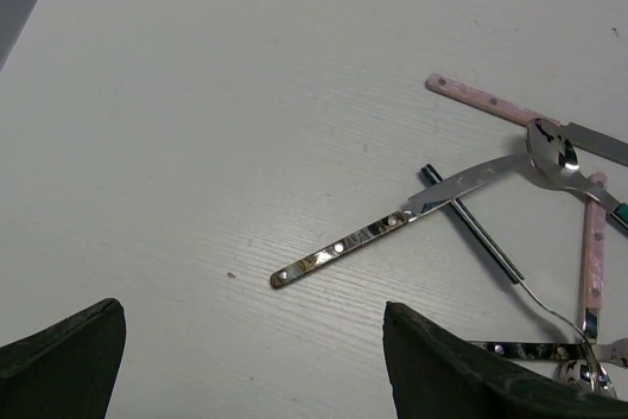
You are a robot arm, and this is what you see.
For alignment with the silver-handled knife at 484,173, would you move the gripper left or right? Right.
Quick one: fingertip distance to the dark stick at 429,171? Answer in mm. About 280 millimetres.
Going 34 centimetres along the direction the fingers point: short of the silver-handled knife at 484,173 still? No.
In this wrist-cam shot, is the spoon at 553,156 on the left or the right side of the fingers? Right.
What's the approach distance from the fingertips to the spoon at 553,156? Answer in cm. About 21.6 centimetres.
